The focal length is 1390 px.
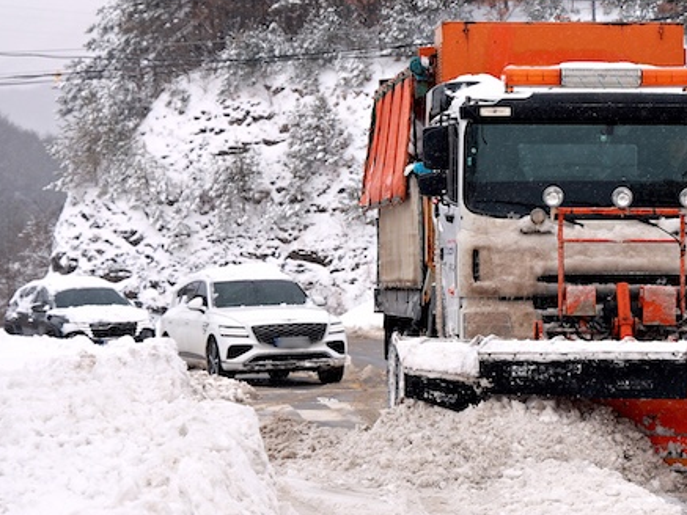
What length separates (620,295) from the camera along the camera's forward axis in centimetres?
993

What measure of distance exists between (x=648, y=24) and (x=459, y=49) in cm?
169

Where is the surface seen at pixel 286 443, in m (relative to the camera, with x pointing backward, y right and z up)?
(-11.35, -0.46, -1.53)

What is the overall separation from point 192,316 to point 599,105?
38.5ft

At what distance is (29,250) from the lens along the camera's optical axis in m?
79.6

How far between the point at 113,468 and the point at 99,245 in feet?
162

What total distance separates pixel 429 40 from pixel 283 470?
4781cm

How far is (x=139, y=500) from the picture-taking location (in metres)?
5.42

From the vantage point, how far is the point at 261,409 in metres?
15.8

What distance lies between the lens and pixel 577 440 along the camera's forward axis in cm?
892

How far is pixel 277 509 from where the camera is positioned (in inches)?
265

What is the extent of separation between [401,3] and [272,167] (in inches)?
360

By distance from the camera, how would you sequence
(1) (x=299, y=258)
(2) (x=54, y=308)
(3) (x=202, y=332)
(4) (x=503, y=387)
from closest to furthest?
(4) (x=503, y=387)
(3) (x=202, y=332)
(2) (x=54, y=308)
(1) (x=299, y=258)

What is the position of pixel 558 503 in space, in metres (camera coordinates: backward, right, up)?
(-7.63, 1.19, -1.37)

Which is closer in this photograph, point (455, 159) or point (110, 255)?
point (455, 159)

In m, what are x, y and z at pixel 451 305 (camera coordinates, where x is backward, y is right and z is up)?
(-10.80, 0.85, -0.37)

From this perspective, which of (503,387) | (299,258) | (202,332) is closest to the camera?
(503,387)

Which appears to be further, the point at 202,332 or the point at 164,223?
the point at 164,223

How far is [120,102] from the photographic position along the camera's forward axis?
199 ft

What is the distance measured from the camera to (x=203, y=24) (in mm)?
61053

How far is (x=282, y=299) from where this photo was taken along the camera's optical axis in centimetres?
2119

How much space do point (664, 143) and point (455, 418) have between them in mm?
2748

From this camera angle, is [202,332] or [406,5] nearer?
[202,332]
